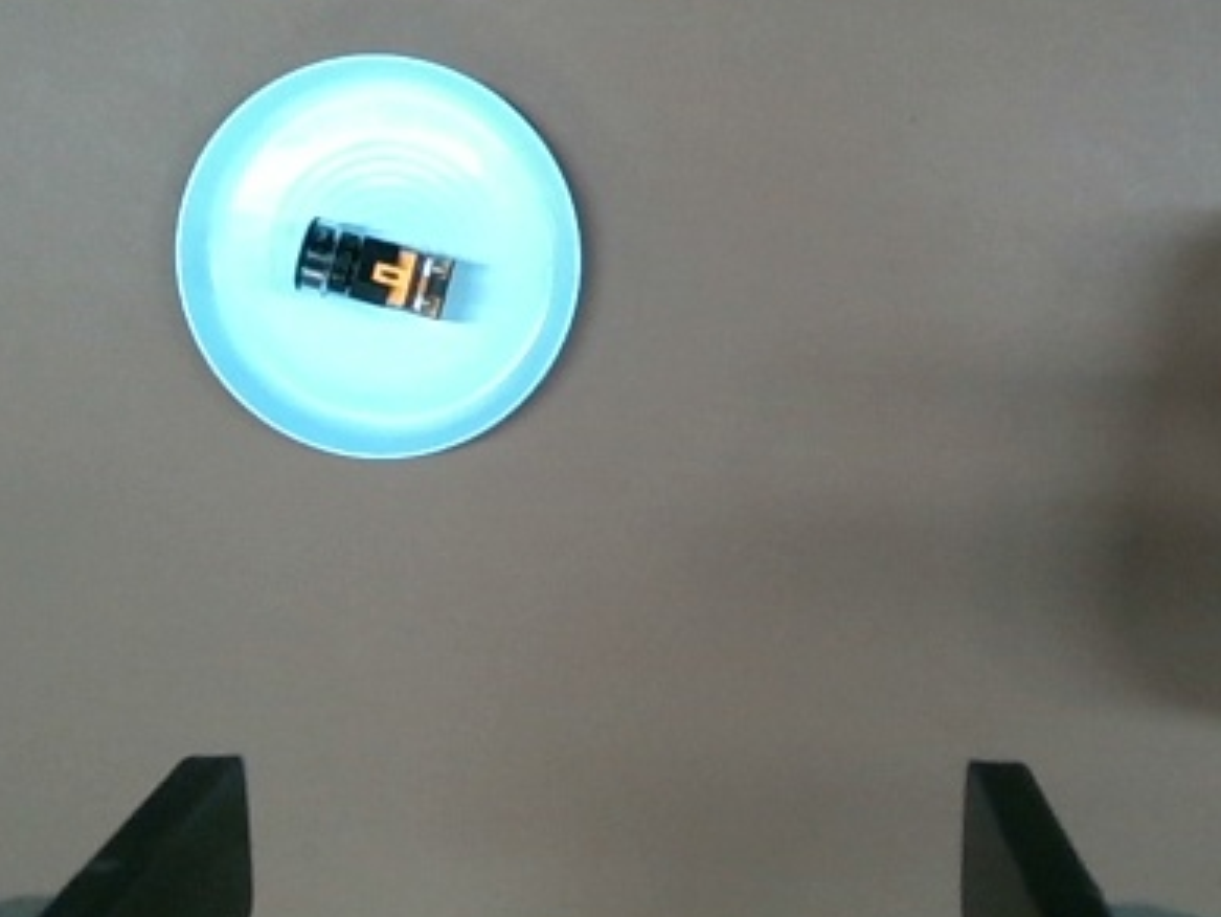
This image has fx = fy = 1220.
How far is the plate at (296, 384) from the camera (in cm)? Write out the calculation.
Actual size ≈ 18.7 cm
Edge pixels: (177, 255), (582, 255)
Size in the image = 582 − 177 = 405 px
Depth = focal length × actual size / size in the image = 1220 × 18.7 / 405 = 56.3 cm
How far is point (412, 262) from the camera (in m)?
0.55
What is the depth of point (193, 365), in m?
0.58
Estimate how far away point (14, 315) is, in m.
0.57
